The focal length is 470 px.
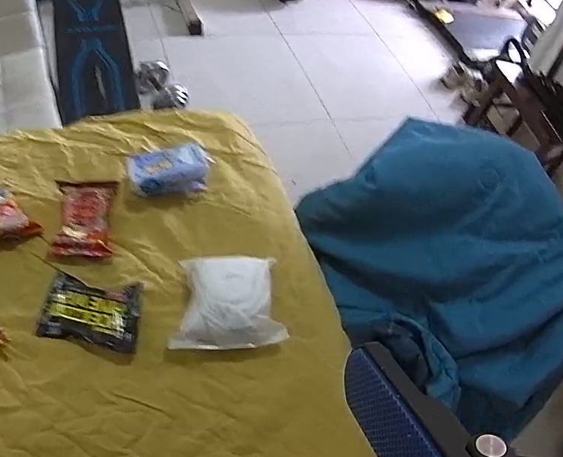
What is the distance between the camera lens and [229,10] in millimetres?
2101

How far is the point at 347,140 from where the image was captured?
5.892 feet

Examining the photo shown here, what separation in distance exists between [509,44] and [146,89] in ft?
6.39

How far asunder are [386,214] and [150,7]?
5.959 feet

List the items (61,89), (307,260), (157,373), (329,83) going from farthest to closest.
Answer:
(329,83)
(61,89)
(307,260)
(157,373)

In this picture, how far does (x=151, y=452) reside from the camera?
0.43 metres

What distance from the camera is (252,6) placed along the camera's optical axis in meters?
2.17

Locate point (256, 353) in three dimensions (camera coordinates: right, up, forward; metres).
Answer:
(-0.024, -0.140, 0.510)

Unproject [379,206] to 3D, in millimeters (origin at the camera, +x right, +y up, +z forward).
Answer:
(149, 31, 687)

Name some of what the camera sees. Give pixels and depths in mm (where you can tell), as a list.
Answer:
- black packet (89, 313): 474 mm
- red bag (84, 221): 518 mm
- blue tissue pack (166, 170): 559 mm
- yellow-covered table (140, 455): 424 mm
- white pouch (228, 304): 483 mm
- dark wooden chair (562, 78)

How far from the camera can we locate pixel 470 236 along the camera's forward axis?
67.7cm

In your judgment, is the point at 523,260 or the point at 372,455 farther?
the point at 523,260

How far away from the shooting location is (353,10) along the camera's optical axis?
2.40m

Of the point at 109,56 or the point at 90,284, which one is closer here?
the point at 90,284

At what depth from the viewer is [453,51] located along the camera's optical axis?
8.046ft

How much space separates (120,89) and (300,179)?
2.293 ft

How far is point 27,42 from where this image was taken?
1.05 m

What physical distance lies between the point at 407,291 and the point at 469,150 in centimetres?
23.6
